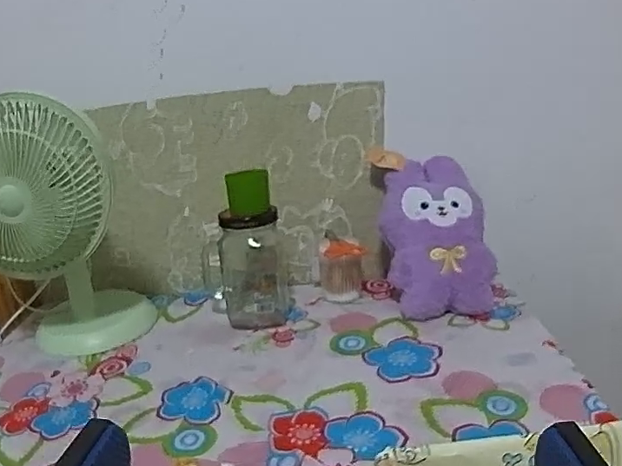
Side to side, the width of the purple plush bunny at (x=430, y=214) is about 12.0 centimetres.
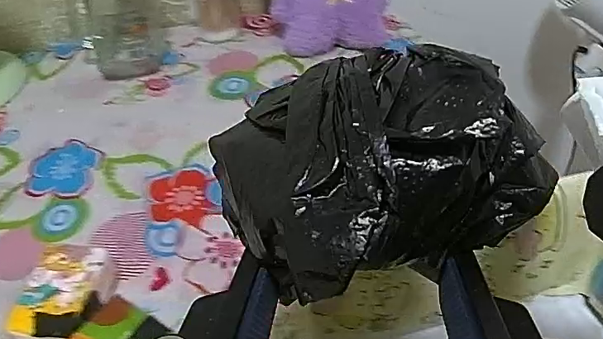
Side to side, the width of the black plastic bag at (x=384, y=158) is about 4.5 centimetres.
